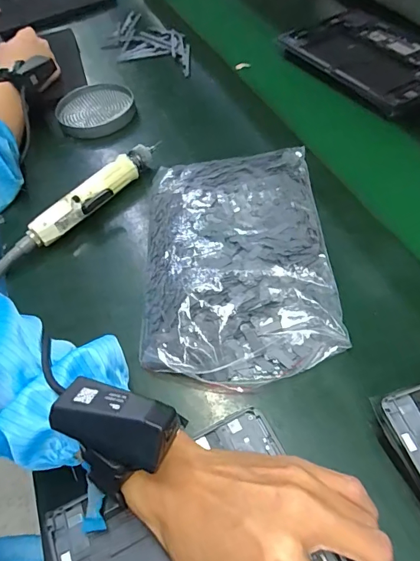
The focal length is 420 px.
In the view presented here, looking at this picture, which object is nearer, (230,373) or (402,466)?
(402,466)

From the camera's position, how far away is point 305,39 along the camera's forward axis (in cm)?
67.8

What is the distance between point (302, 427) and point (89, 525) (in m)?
0.17

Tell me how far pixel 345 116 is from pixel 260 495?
534 millimetres

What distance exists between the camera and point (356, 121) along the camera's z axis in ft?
1.92

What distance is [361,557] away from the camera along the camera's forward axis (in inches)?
8.73

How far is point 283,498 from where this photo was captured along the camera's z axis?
22.3cm

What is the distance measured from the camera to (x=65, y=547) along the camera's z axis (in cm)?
27.9

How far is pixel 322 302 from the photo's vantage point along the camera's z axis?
37.6 cm

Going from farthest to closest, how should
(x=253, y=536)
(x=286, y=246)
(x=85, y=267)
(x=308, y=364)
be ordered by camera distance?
(x=85, y=267), (x=286, y=246), (x=308, y=364), (x=253, y=536)

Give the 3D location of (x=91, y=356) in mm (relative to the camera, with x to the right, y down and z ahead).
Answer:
(-82, 52, 288)

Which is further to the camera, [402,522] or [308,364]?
[308,364]

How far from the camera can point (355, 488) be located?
25.0 cm

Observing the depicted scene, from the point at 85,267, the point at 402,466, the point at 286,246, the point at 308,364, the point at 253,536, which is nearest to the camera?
the point at 253,536

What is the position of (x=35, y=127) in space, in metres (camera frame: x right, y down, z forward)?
(-0.271, -0.238, 0.647)

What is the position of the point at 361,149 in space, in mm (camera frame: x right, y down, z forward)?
(211, -183, 581)

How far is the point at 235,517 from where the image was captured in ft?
0.73

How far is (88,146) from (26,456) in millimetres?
455

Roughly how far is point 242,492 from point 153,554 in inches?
3.53

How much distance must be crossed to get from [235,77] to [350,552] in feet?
2.07

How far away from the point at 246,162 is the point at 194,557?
1.294ft

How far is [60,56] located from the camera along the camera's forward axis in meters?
0.73

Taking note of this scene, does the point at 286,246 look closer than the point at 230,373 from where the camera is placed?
No
